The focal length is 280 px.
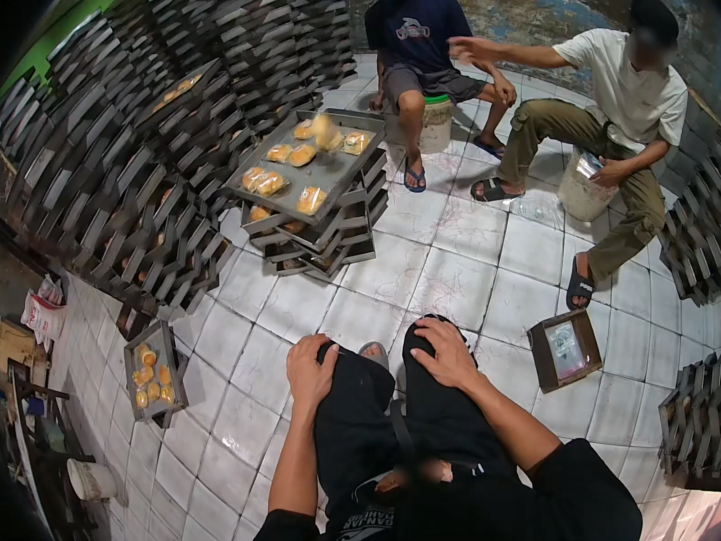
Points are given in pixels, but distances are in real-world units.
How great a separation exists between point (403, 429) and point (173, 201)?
112.0cm

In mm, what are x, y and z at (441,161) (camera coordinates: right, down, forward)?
(426, -587, 1351)

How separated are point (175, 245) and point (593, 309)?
180.9 cm

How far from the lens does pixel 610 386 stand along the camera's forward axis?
68.3 centimetres

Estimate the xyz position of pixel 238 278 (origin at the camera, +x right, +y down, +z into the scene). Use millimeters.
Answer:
(-616, 41, 1298)

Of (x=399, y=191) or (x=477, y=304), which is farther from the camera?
(x=399, y=191)

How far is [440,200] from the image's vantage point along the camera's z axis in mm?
1239

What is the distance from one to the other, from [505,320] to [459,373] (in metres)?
0.63

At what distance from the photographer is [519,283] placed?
100.1 centimetres

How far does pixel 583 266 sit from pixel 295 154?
1.22 metres

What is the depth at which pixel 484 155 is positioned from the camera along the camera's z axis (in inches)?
53.24

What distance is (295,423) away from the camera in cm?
43.2

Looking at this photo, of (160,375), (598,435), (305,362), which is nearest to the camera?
(305,362)

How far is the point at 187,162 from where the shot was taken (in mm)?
1109

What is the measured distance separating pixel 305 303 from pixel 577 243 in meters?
1.29

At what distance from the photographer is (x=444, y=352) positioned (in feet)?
1.54

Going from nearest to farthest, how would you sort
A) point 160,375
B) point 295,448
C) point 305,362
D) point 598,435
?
point 295,448 → point 305,362 → point 598,435 → point 160,375

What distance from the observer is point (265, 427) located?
0.98 m

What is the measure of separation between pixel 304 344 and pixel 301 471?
9.83 inches

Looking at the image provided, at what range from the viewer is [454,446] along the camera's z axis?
1.310 feet

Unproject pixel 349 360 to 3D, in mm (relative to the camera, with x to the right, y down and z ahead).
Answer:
(-25, 200, 595)

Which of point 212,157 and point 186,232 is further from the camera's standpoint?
point 212,157

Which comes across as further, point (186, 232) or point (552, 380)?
point (186, 232)
